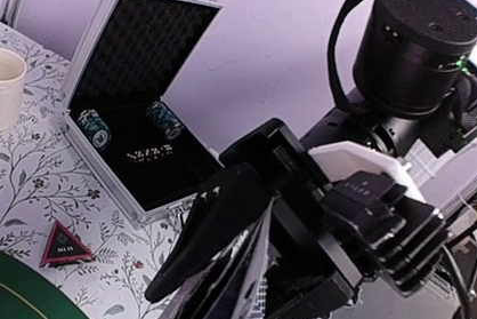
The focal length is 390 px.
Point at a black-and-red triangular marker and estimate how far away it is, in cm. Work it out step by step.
Location: (65, 248)
Edges: (47, 243), (93, 259)
Size in the image = √((93 - 47)² + (259 - 243)²) = 49 px
Physical size ≈ 5.5 cm
Depth = focal length · physical size / size in the image = 390 · 5.5 / 49 = 43.8 cm
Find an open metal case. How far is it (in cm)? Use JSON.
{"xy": [146, 108], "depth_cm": 65.1}
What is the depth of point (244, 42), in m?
0.663
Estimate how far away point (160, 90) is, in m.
0.663
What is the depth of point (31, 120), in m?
0.527
